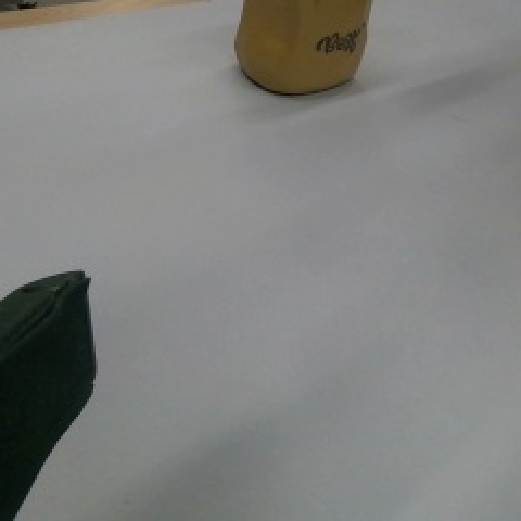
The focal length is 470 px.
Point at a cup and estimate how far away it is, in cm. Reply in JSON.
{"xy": [298, 48], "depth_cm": 27.7}
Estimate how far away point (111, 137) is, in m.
0.249
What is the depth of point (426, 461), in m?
0.143
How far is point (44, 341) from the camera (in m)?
0.073
